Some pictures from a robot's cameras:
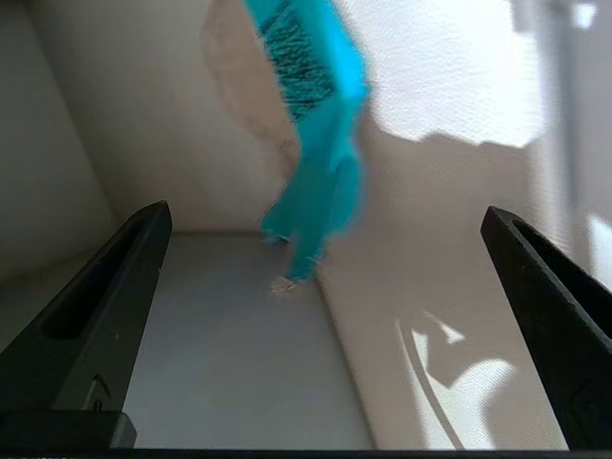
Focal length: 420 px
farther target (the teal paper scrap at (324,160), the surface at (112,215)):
the surface at (112,215)
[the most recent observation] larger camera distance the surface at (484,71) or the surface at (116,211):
the surface at (116,211)
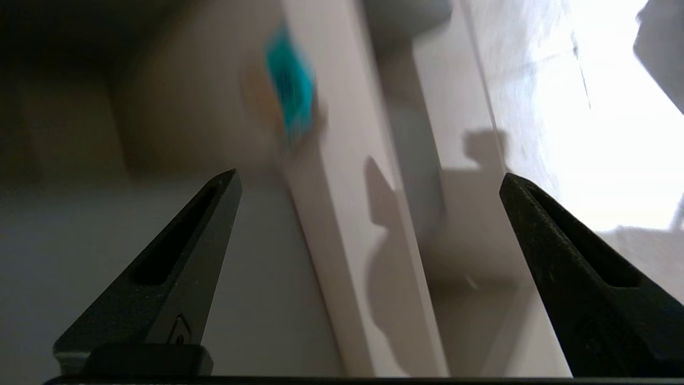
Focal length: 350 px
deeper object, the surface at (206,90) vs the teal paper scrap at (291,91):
the surface at (206,90)
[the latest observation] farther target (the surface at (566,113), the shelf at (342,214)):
the surface at (566,113)
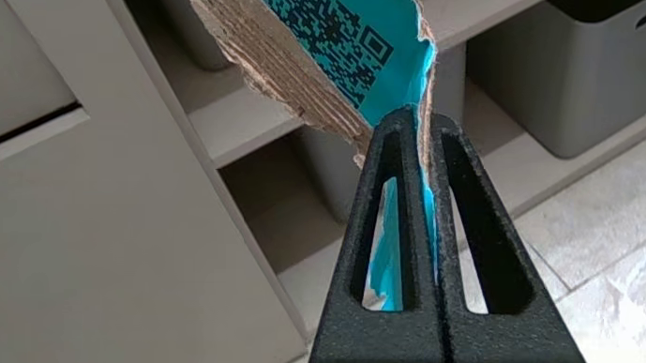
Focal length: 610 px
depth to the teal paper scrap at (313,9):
130 mm
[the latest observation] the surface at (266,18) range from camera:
143 mm
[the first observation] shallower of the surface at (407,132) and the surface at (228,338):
the surface at (407,132)
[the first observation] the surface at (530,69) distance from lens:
131 mm
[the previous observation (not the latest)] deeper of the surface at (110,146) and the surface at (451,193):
the surface at (451,193)
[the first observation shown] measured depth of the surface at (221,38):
217 mm
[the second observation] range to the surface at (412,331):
306 mm
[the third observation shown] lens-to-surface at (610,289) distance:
875 mm
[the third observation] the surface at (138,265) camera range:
590 mm
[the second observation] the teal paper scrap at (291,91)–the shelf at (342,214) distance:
127 mm
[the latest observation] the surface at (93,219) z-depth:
524 mm
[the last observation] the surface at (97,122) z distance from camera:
464 mm
